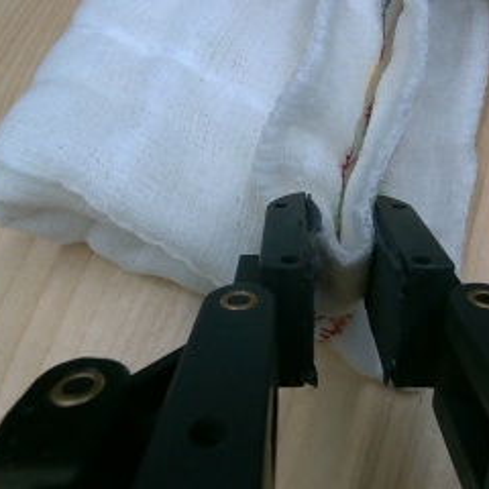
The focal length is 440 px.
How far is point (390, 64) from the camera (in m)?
0.112
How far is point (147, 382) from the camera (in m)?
0.065
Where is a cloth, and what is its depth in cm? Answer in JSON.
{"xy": [204, 106], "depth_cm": 10.8}
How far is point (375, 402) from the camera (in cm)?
11.4
